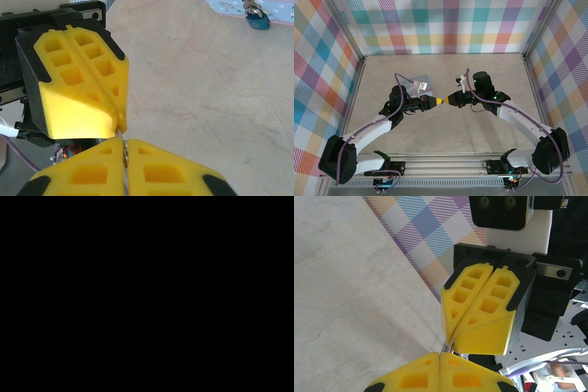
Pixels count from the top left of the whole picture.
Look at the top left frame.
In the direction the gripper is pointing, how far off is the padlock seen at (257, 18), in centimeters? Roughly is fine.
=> 23 centimeters
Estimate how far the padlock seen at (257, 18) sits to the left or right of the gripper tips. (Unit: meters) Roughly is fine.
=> 0.18 meters right
